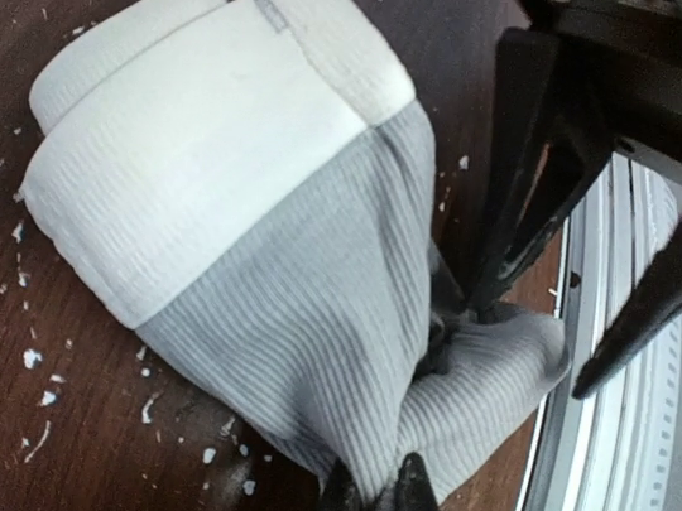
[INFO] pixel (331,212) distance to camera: 83mm.
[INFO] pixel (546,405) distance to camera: 178mm.
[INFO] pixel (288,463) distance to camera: 101mm.
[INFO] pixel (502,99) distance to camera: 102mm.
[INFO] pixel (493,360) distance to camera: 97mm.
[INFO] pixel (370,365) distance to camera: 79mm.
